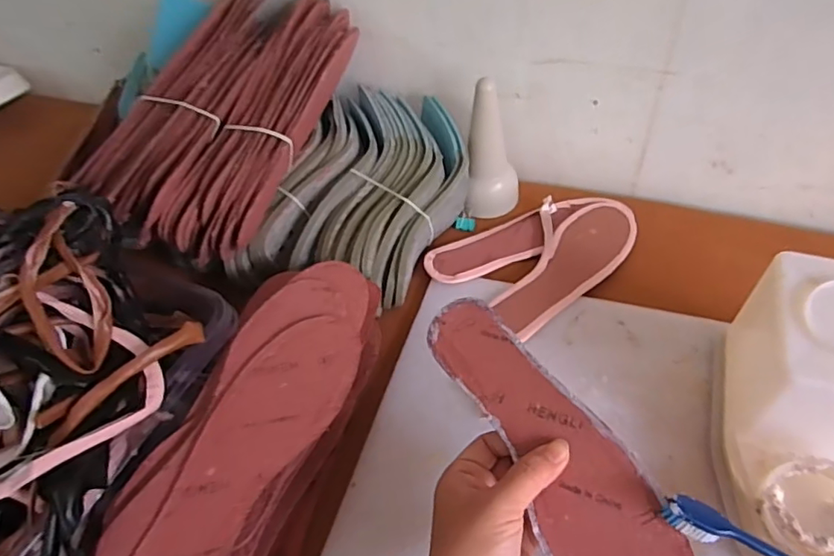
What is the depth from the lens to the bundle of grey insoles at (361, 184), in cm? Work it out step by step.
Opposite edges: (379, 90), (253, 285)
Real span across the view ≈ 22.2 cm
Span in the image = √((379 − 253)² + (285 − 90)²) = 232 px
Focal length ≈ 560 px
Depth = focal length × real span ÷ span in the image = 560 × 22.2 ÷ 232 = 53.6 cm
